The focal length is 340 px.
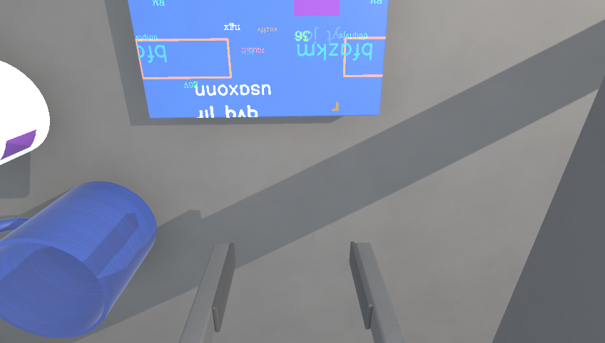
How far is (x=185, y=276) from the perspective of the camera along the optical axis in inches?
12.95

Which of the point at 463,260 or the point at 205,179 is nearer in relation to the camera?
the point at 205,179

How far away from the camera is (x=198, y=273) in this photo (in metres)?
0.327

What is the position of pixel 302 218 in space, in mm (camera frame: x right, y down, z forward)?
(0, 43, 305)

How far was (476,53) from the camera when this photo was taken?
0.253 metres

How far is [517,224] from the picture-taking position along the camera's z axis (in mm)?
312

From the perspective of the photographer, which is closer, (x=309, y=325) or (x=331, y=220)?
(x=331, y=220)

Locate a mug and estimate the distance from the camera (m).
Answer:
(58, 278), 0.279 m

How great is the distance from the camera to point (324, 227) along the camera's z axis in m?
0.310

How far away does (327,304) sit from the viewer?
0.346m

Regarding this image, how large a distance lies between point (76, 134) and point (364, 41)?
0.235 m

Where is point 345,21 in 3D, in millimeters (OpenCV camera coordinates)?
(26, -92, 205)

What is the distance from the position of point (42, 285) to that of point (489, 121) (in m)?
0.381

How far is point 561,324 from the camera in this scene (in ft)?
1.885

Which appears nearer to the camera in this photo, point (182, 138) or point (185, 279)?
point (182, 138)

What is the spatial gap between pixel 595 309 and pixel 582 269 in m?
0.061

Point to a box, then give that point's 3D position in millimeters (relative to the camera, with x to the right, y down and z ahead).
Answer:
(260, 57), at (-26, -72, 212)

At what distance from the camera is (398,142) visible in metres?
0.279

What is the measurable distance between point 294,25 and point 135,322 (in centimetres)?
33.2
